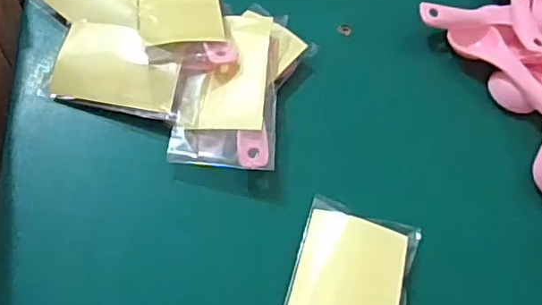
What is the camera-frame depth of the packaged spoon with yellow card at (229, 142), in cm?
40.9
